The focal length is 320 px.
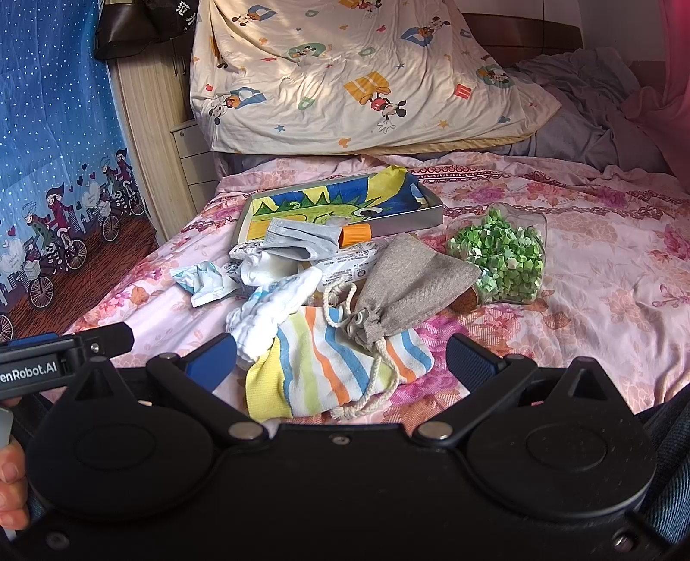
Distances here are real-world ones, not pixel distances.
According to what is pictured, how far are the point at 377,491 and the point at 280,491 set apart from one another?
0.01 metres

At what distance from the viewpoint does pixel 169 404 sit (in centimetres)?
7.0

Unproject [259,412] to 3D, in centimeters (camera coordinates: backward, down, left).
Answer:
(-23.2, 11.1, 6.8)

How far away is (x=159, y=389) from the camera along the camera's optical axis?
7.3cm

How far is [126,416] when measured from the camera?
0.05 meters

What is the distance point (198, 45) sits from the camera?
867mm

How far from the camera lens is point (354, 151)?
770mm

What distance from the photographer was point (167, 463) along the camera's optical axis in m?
0.04

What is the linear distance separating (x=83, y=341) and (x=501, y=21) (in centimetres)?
178.6

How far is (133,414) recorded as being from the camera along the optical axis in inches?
2.09

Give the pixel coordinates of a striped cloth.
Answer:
[328, 367]

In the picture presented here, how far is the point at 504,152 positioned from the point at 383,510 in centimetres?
89.2

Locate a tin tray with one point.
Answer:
[427, 212]

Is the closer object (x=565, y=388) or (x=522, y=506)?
(x=522, y=506)

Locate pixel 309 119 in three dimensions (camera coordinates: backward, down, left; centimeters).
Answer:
(-79.8, -41.4, 9.8)

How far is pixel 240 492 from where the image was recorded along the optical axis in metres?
0.04

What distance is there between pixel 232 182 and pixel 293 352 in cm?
64.7

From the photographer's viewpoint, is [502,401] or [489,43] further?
[489,43]

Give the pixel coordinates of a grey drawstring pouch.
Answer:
[406,285]

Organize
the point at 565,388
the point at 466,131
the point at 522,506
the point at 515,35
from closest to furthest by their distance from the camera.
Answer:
the point at 522,506 → the point at 565,388 → the point at 466,131 → the point at 515,35
